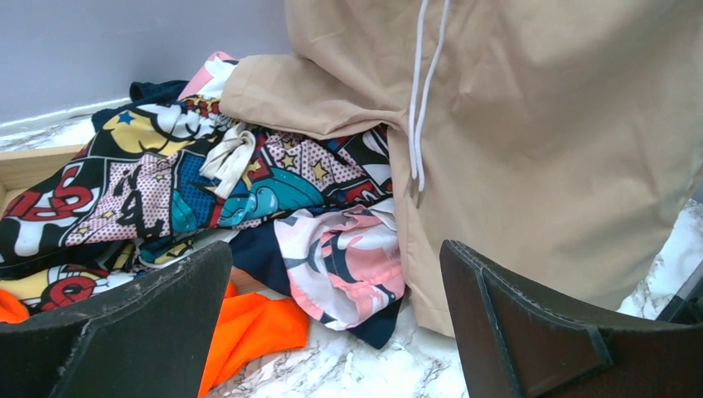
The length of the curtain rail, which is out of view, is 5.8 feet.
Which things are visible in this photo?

The photo shows a beige garment with white drawstrings, several patterned and plain fabric garments, part of a wooden object, a marble-patterned surface and two dark gripper fingers.

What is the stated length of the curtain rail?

The stated length of the curtain rail is 5.8 feet.

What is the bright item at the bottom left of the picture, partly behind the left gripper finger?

A piece of orange fabric.

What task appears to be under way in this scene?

The gripper appears to be handling or sorting a pile of clothing.

Determine whether the shorts @ (539,124) is positioned to the right of the gripper in the frame. Answer yes or no.

yes

What's the approach-axis offset to the shorts @ (539,124) from the fingertips?

around 16.9 centimetres

